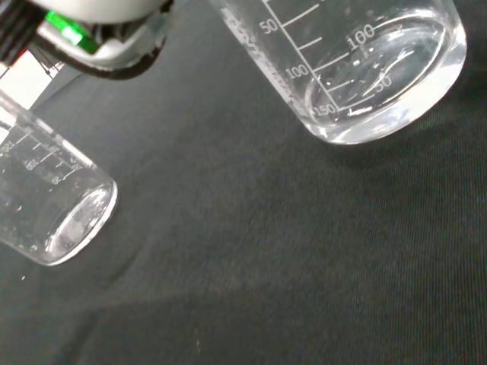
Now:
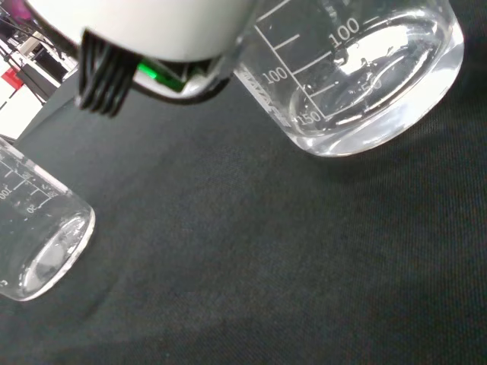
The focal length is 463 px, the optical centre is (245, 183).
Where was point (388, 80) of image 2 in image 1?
[397, 78]
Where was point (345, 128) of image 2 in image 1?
[356, 120]
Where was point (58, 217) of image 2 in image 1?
[82, 189]
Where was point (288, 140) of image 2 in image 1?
[302, 126]
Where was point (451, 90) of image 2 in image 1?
[454, 86]
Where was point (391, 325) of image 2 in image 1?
[390, 290]
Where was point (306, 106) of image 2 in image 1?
[322, 98]
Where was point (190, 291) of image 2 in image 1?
[212, 259]
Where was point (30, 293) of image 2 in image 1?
[55, 259]
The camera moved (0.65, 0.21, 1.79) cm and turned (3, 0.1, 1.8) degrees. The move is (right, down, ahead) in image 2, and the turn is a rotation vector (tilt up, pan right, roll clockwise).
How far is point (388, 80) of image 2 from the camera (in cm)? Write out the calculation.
Same point in image 1: (397, 78)
Lens distortion: small
Without the rotation = (397, 78) rotated by (-3, -0.1, -1.8) degrees = (392, 99)
Shift in y = 99 − 80 = 19 px
Pixels from centre = 99 − 183 = -84 px
Depth = (focal length × move down − pixels from centre × move ahead) ÷ shift = (463 × 0.21 − (-84) × 1.79) ÷ 19 = (97.23 − (-150.36)) ÷ 19 = 247.59 ÷ 19 = 13.0 cm
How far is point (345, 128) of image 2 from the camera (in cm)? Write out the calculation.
Same point in image 1: (356, 120)
Lens distortion: small
Without the rotation = (356, 120) rotated by (-3, -0.1, -1.8) degrees = (353, 141)
Shift in y = 141 − 128 = 13 px
Pixels from centre = 141 − 183 = -42 px
Depth = (focal length × move down − pixels from centre × move ahead) ÷ shift = (463 × 0.21 − (-42) × 1.79) ÷ 13 = (97.23 − (-75.18)) ÷ 13 = 172.41 ÷ 13 = 13.3 cm
